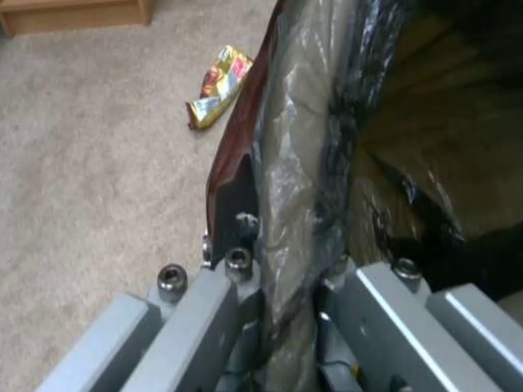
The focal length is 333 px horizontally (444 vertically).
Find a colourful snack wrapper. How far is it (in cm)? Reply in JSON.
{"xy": [220, 88], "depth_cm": 66.0}
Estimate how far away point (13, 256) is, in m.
0.51
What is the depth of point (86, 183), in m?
0.58
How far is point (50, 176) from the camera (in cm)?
59.9
